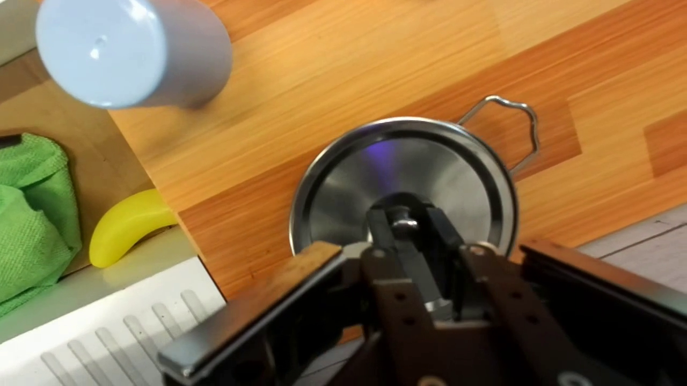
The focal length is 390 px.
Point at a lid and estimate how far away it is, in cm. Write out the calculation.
Pixel: (416, 156)
Opposite edges: (299, 185), (513, 186)
Size in the image = √((513 - 299)² + (186 - 185)²) = 214 px
Physical size ≈ 9.7 cm
Depth = focal length × physical size / size in the image = 390 × 9.7 / 214 = 17.7 cm
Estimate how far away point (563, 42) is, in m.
0.186
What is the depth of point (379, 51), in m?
0.185
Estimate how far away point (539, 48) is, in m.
0.186
